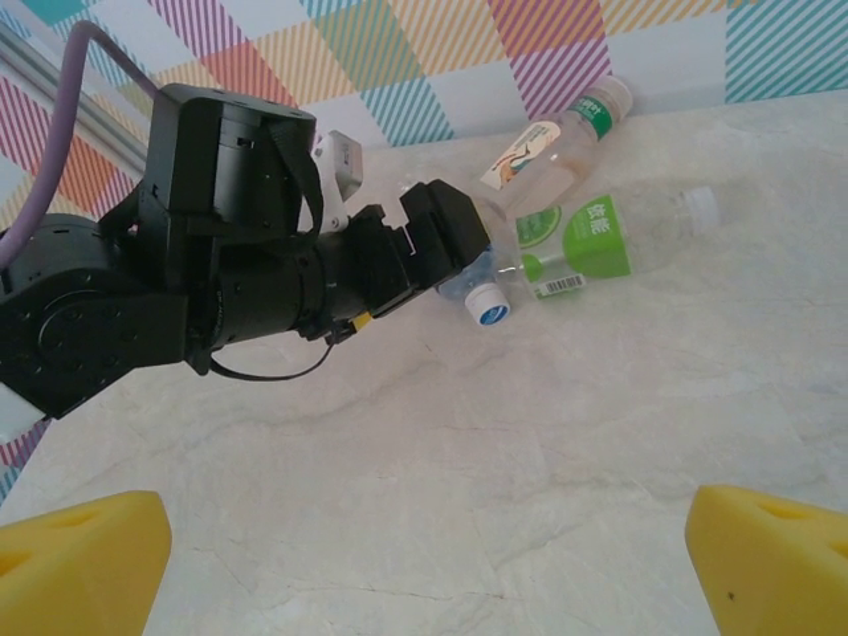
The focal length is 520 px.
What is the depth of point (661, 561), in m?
0.304
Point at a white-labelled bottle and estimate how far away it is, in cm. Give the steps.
Position in the image: (538, 149)
Opposite edges: (533, 120), (587, 174)
Span in the image = sqrt((587 - 533)^2 + (174 - 120)^2) = 76 px
True span: about 6.7 cm
Depth = focal length * true span / span in the image = 520 * 6.7 / 76 = 45.8 cm
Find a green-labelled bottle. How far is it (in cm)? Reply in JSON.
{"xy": [582, 240], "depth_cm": 37.1}
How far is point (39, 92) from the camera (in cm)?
68.2
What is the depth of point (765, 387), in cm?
32.4
